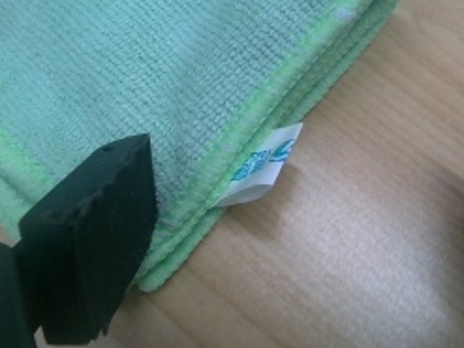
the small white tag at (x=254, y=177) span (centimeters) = 2.2
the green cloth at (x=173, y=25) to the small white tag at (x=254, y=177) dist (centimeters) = 4.4
